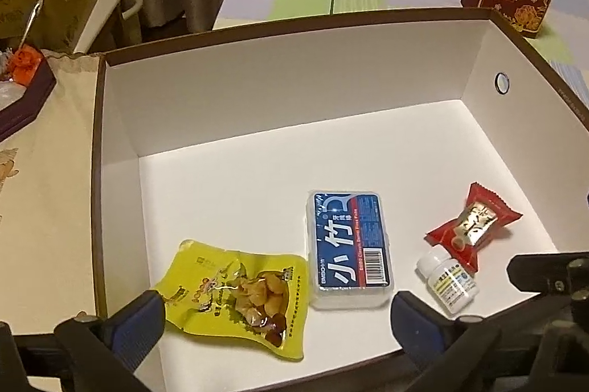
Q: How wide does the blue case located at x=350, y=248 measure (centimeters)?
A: approx. 5.6 centimeters
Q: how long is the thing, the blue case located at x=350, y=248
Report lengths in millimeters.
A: approx. 84 millimeters
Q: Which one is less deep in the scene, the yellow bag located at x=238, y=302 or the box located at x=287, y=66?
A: the yellow bag
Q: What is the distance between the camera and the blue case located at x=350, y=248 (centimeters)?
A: approx. 28.5 centimeters
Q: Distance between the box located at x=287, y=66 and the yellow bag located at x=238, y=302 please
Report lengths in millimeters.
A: approx. 186 millimeters
